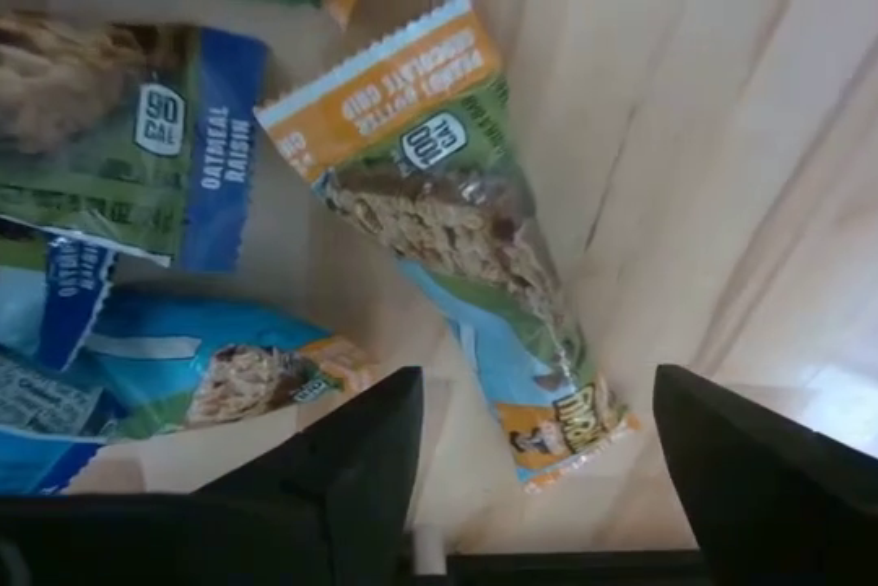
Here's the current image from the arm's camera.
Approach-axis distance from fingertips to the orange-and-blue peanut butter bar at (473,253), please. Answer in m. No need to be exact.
0.01 metres from the fingertips.
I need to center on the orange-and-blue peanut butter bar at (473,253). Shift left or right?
Left for the orange-and-blue peanut butter bar at (473,253).
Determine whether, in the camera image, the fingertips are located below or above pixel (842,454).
In the camera image, the fingertips are above pixel (842,454).
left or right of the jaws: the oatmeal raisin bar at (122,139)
Looks like left.
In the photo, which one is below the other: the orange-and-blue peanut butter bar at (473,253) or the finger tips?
In the photo, the finger tips are below the orange-and-blue peanut butter bar at (473,253).
